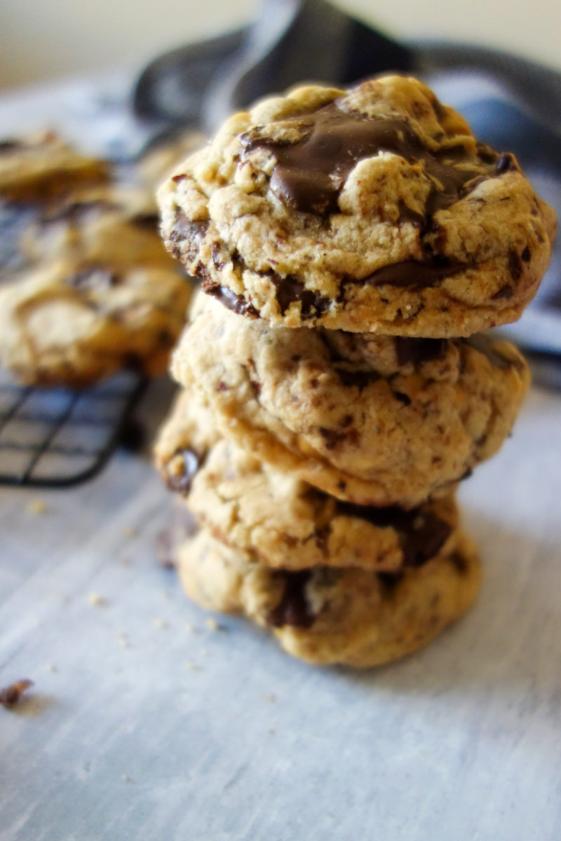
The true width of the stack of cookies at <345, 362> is 7.9 centimetres.
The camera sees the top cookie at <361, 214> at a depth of 22.3 centimetres.
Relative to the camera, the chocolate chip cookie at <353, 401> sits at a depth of 24.9 centimetres.
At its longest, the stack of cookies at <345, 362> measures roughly 13.2 centimetres.
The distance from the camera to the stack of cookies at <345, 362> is 25.4 centimetres.
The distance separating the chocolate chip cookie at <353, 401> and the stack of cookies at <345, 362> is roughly 1.0 centimetres.
